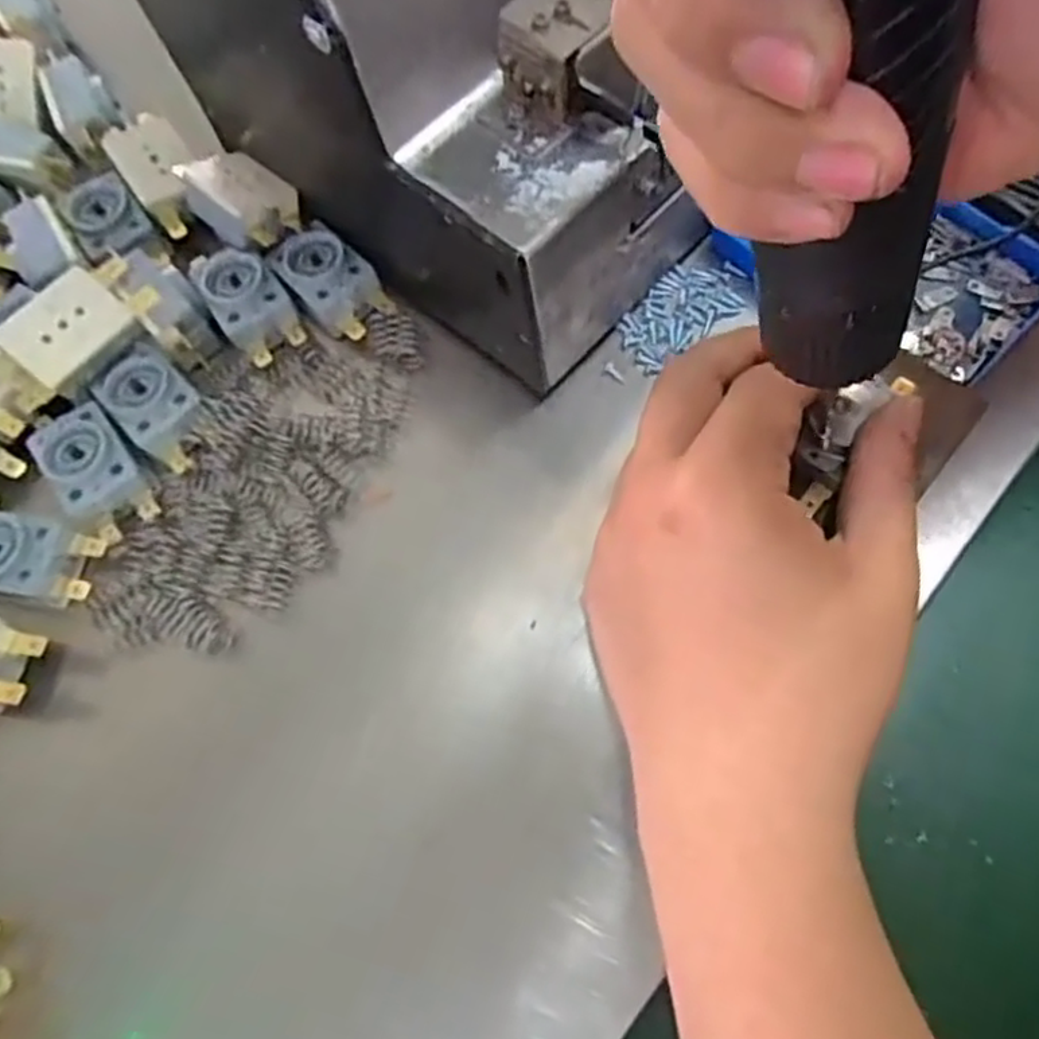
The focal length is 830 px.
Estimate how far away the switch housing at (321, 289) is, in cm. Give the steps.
Edge pixels: (275, 246), (364, 335)
True span ≈ 4.8 cm
Apparent span = √((364 − 275)² + (335 − 246)²) = 126 px
Distance from the camera = focal length × true span / apparent span = 830 × 4.8 / 126 = 31.6 cm
